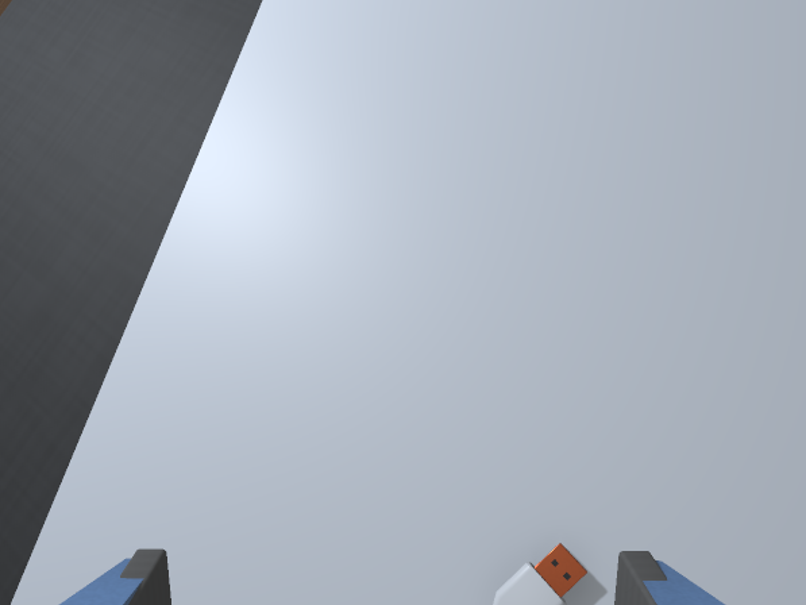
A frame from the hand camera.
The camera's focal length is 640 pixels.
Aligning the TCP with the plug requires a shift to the right.
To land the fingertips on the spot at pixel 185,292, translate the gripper 95 mm left, 14 mm up and 196 mm forward.
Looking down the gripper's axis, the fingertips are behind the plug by 90 mm.
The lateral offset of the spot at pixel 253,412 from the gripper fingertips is 57 mm left.
